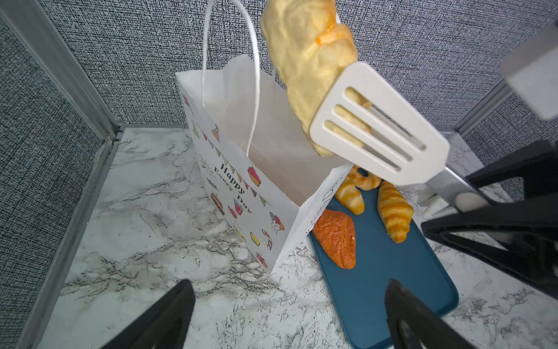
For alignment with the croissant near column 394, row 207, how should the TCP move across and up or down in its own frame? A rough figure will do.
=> 10 inches to the right / 7 inches down.
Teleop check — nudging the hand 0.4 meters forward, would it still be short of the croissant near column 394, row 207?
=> No.
